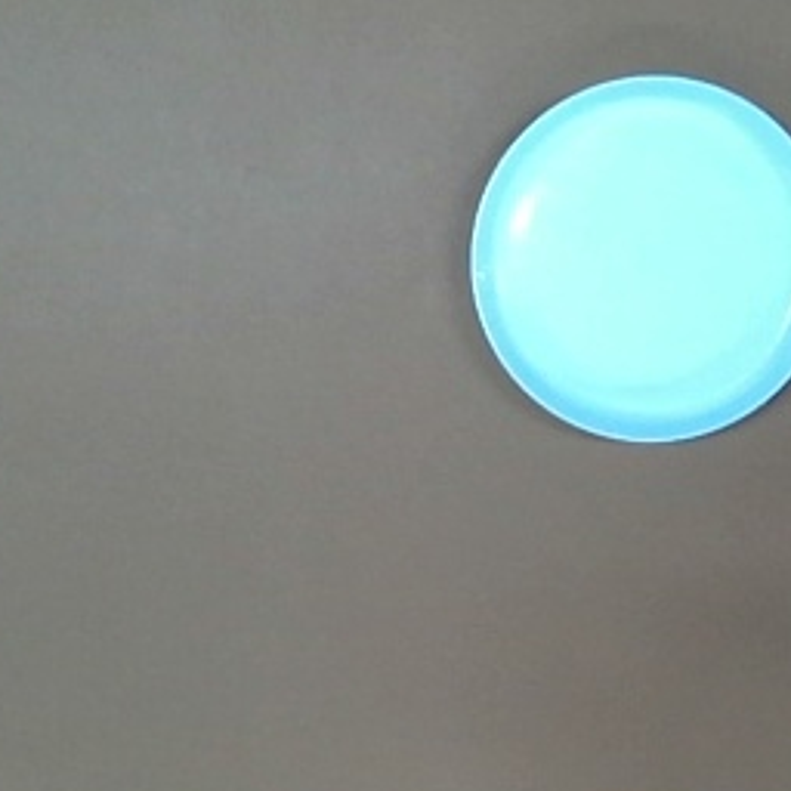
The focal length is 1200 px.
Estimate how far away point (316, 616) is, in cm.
66.8
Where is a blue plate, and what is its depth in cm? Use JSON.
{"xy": [653, 239], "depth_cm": 62.4}
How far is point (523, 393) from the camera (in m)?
0.645
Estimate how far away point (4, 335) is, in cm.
65.2
